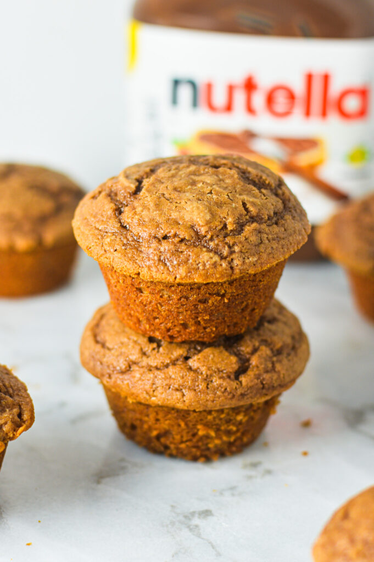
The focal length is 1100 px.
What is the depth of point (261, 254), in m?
0.322
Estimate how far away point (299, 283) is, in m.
0.502
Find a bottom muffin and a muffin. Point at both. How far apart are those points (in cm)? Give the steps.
Bottom muffin: pixel (195, 382), depth ~ 33.6 cm
Muffin: pixel (191, 242), depth ~ 32.0 cm
Offset in the image plane ~ 4.2 cm
Depth offset = 33.6 - 32.0 = 1.6 cm
Total distance = sqrt(offset in the image plane**2 + depth offset**2) = sqrt(4.2**2 + 1.6**2) = 4.5 cm
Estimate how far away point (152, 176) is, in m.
0.338
